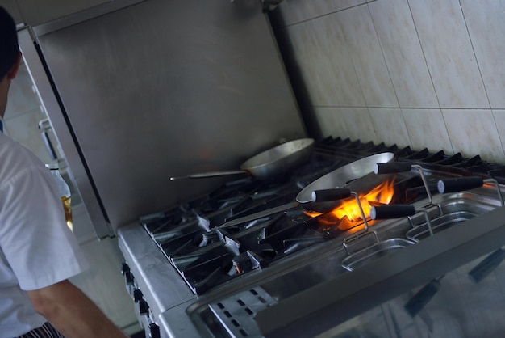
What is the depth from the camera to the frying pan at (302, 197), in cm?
139.8
